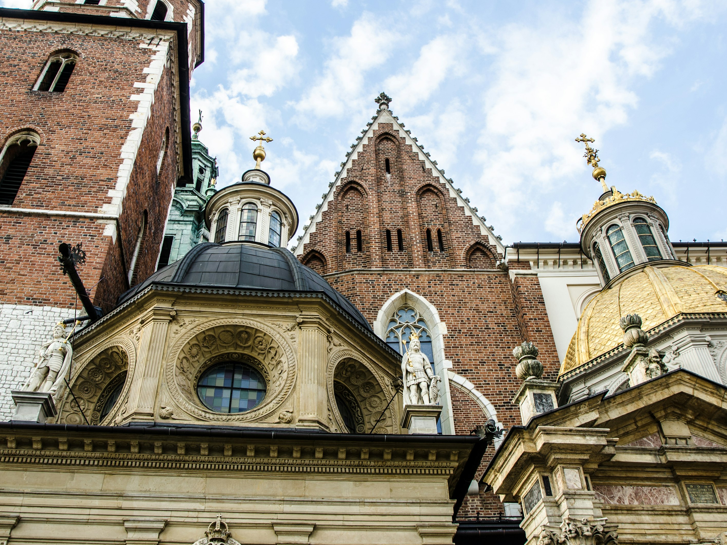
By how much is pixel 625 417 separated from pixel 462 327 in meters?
7.72

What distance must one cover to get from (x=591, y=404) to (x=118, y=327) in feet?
25.6

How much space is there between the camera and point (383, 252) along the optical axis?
18914 millimetres

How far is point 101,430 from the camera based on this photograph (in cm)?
940

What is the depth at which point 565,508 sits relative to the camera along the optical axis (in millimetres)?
8756

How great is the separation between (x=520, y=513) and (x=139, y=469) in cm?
776

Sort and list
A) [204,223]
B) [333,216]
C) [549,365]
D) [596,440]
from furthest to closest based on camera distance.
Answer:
[204,223]
[333,216]
[549,365]
[596,440]

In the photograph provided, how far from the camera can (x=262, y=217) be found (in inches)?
732

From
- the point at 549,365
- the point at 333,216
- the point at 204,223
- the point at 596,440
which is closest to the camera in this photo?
the point at 596,440

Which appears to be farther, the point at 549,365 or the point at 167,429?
the point at 549,365

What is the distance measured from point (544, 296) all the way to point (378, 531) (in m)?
10.9

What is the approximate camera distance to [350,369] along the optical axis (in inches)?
508

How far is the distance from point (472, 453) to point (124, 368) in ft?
19.6

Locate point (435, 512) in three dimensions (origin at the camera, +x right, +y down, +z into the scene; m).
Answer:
(0.94, 3.13, 9.57)

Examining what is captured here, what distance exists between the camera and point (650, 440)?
32.3 ft

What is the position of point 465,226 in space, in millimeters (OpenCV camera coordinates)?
(2798, -1260, 19936)

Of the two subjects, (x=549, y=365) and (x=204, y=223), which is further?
(x=204, y=223)

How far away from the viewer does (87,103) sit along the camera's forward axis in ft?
59.5

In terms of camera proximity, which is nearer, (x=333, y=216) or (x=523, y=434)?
(x=523, y=434)

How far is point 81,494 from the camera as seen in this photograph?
30.4 ft

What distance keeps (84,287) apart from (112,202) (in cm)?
281

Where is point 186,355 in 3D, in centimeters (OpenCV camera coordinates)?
(-285, 133, 1179)

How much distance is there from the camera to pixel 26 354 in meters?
12.7
